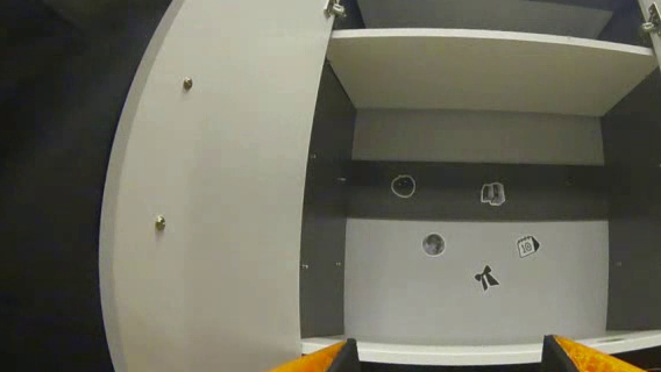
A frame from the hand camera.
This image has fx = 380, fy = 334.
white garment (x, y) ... Can't see any white garment.
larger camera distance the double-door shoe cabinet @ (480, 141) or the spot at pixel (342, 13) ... double-door shoe cabinet @ (480, 141)
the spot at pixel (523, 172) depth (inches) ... 21.4
